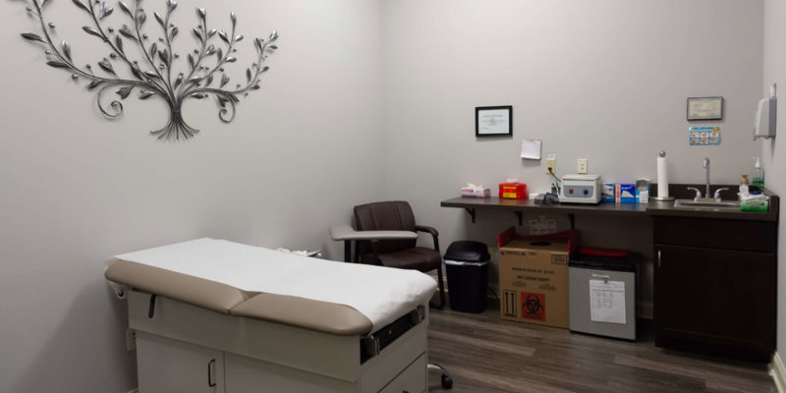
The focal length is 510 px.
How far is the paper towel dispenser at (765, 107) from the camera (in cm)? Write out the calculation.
Edges: (772, 83), (769, 139)
Real span ~ 29.4 cm
Apparent span = sqrt((772 - 769)**2 + (139 - 83)**2) = 56 px
Depth = focal length * real span / apparent span = 510 * 29.4 / 56 = 267.8 cm
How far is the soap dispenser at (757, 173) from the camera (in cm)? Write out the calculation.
Edges: (757, 157), (757, 187)
Real span ~ 17.8 cm
Apparent span = 187 - 157 = 30 px
Depth = focal length * real span / apparent span = 510 * 17.8 / 30 = 302.6 cm
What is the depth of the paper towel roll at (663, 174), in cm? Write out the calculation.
Edges: (661, 156), (663, 198)
Real span ~ 27.0 cm
Apparent span = sqrt((663 - 661)**2 + (198 - 156)**2) = 42 px
Depth = focal length * real span / apparent span = 510 * 27.0 / 42 = 327.9 cm
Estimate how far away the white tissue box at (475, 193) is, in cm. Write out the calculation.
Edges: (460, 191), (490, 192)
Real span ~ 22.8 cm
Apparent span = sqrt((490 - 460)**2 + (192 - 191)**2) = 30 px
Depth = focal length * real span / apparent span = 510 * 22.8 / 30 = 387.6 cm
